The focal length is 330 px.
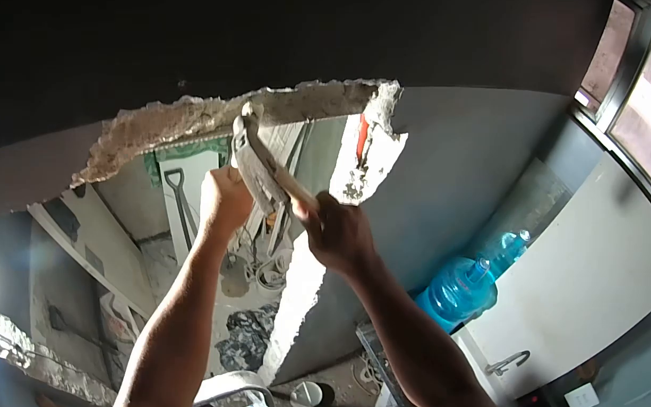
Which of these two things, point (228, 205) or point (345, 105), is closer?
point (228, 205)

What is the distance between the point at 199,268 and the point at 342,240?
180 millimetres

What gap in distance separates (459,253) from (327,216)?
4.055ft

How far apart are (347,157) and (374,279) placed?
1.164 feet

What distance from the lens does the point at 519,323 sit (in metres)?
1.293

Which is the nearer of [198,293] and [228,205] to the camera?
[198,293]

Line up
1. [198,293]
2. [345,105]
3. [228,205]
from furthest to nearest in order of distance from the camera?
[345,105]
[228,205]
[198,293]

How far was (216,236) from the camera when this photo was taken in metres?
0.395

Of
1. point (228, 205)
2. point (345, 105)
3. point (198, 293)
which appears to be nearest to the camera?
point (198, 293)

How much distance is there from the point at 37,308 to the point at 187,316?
1406 mm

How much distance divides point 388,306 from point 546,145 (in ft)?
3.878

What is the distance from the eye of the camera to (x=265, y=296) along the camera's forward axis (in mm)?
2665

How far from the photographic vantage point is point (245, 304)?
2.597 m

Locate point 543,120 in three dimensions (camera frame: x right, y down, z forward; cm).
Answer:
(85.1, -30.7, 101.9)

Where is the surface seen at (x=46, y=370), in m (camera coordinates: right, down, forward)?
(-0.898, 0.573, 0.671)

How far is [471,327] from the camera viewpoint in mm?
1527

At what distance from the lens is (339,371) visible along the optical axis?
2.378 metres

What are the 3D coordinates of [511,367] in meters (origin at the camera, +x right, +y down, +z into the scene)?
(0.963, 0.811, 1.293)

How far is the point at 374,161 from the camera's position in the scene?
2.229ft

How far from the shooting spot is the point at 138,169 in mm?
2086

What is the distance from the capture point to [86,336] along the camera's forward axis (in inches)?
59.92

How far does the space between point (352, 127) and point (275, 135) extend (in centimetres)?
171.6
